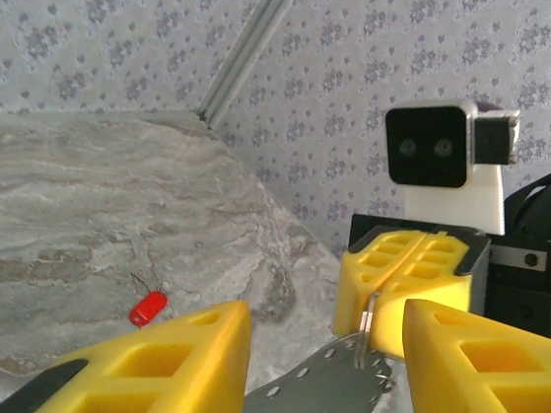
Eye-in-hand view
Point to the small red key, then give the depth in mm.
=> (149, 309), 411 mm
